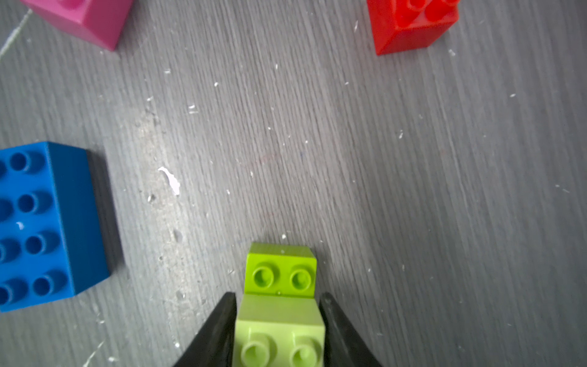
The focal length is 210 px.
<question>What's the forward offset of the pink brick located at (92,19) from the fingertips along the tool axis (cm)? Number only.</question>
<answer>5.1</answer>
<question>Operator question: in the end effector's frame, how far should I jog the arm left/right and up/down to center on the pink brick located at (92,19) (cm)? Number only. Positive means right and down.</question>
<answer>(-8.8, -10.9)</answer>
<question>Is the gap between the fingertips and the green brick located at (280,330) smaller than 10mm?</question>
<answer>no</answer>
